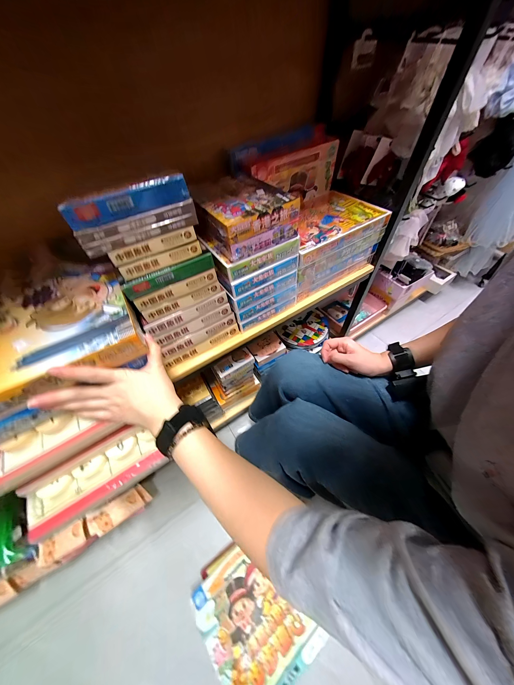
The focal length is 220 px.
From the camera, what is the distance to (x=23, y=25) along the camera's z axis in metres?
0.343

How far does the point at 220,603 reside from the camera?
1.770ft

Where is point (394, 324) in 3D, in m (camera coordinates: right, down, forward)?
(0.773, -0.103, 1.248)

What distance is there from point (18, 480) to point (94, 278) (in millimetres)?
289

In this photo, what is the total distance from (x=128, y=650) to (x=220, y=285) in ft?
3.230

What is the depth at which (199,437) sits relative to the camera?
256 millimetres

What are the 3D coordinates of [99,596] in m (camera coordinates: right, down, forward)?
(-0.451, 0.727, 0.633)

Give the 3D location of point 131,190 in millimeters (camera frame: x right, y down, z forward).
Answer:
(-148, -180, 262)

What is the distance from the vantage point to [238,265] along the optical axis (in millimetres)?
386

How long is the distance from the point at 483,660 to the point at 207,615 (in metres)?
0.694

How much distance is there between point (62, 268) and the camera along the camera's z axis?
0.374 m

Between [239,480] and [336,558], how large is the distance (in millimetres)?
101

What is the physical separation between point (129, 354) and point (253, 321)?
0.903 feet

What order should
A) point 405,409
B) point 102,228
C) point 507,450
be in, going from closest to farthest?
point 507,450
point 102,228
point 405,409

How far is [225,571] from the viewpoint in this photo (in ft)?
1.904

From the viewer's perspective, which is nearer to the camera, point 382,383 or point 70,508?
point 70,508

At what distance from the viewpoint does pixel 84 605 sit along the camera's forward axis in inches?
24.50

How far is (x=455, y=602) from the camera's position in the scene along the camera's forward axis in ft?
0.394

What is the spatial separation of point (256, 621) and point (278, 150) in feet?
3.700

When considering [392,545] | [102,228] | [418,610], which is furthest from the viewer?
[102,228]

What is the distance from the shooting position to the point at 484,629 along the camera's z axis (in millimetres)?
110

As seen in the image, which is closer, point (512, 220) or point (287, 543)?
point (287, 543)

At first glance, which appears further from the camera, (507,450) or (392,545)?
(507,450)
